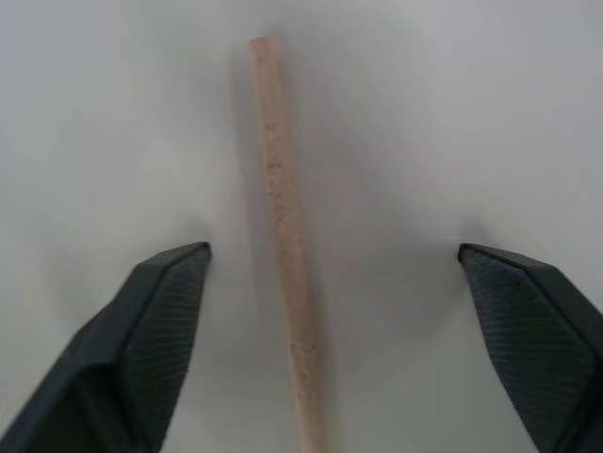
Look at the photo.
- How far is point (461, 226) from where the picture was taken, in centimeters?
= 9.9
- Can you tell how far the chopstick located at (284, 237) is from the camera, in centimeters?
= 9.9
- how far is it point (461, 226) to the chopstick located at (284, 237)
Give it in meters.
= 0.047
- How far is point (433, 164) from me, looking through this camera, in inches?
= 3.9
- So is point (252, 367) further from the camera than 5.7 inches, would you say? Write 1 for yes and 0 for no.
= 0
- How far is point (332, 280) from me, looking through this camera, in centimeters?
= 10.0
